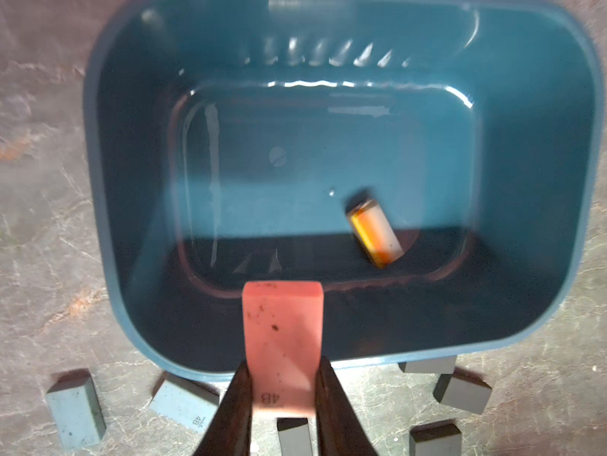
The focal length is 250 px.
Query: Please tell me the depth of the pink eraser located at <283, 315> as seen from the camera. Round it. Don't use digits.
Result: Eight centimetres
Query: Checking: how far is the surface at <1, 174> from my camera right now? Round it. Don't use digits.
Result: Fourteen centimetres
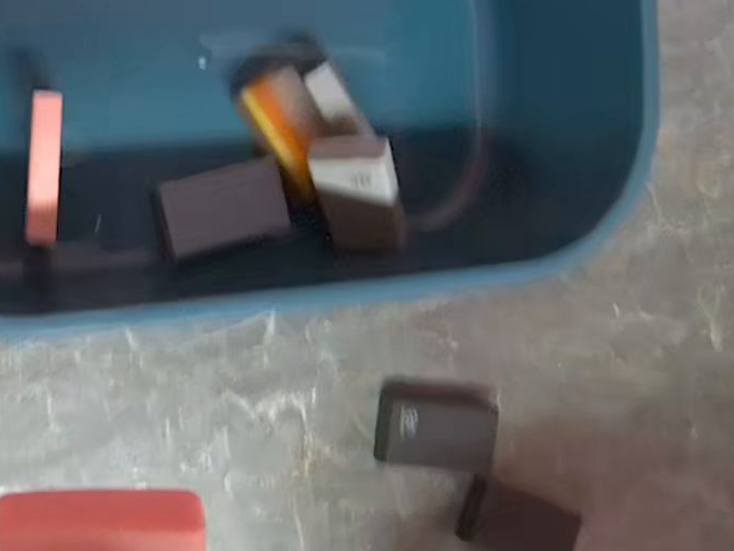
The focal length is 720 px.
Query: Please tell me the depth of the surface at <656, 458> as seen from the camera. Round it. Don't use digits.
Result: Thirty-six centimetres
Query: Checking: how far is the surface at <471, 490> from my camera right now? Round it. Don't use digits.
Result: Thirty-two centimetres
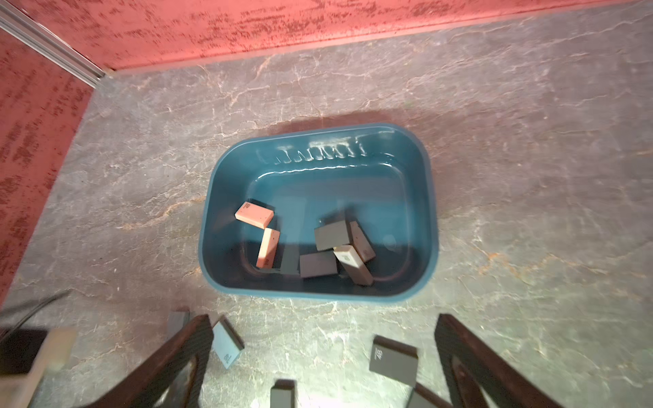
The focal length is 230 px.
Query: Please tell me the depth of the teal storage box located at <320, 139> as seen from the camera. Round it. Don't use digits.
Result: Twenty-six centimetres
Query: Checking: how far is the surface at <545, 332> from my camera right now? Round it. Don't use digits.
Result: Twenty-one centimetres
